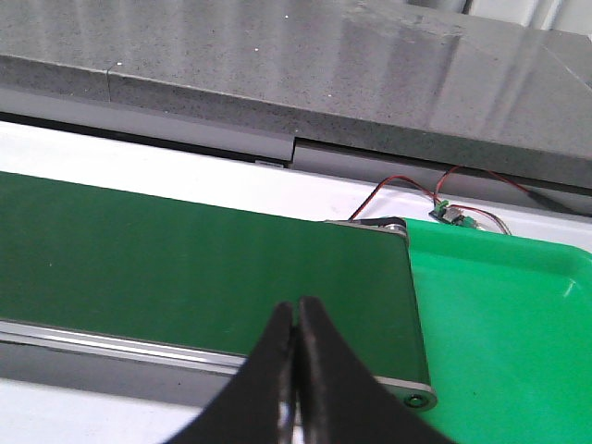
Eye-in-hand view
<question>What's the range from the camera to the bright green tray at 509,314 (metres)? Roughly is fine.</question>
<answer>~0.44m</answer>
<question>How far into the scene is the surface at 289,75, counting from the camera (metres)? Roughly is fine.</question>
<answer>~0.60m</answer>
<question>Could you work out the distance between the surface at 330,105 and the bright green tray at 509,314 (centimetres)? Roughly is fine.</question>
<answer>~30cm</answer>
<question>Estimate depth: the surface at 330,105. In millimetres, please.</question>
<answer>~544mm</answer>
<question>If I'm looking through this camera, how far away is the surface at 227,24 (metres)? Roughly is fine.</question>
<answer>~0.72m</answer>
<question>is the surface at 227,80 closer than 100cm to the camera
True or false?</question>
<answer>true</answer>
